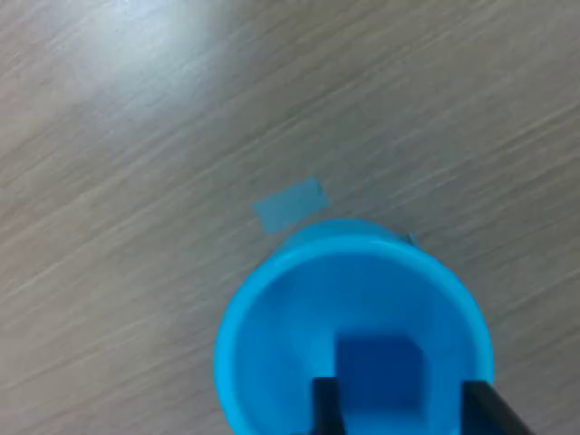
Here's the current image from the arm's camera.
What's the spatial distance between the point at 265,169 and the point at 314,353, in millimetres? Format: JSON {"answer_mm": 92}
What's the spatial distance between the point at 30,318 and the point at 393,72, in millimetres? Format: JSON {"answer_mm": 213}
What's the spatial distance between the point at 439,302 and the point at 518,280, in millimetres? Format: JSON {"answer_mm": 58}
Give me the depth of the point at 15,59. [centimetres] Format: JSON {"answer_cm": 25.5}
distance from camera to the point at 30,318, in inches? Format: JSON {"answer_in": 11.1}
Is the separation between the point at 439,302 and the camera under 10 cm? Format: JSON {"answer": false}
